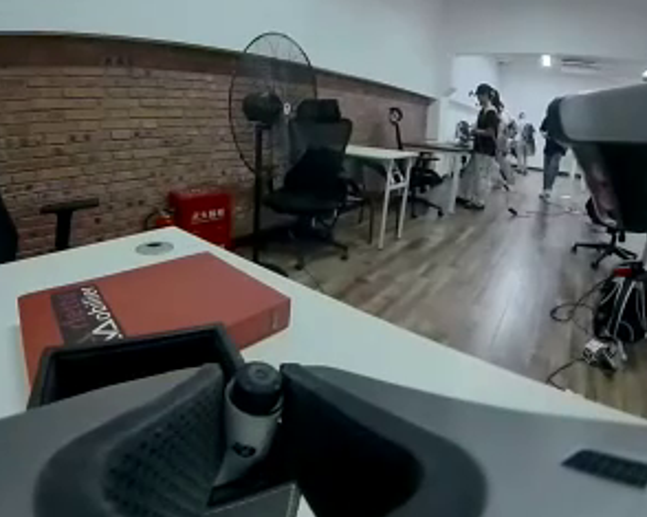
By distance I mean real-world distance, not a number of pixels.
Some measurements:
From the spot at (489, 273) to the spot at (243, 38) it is 2.424 meters.
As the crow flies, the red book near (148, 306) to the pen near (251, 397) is 0.250 meters.
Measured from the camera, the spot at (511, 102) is 5.681 meters away.
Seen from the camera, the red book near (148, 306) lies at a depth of 0.299 meters.
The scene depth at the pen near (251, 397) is 0.099 meters.
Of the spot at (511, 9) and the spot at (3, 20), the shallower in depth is the spot at (3, 20).
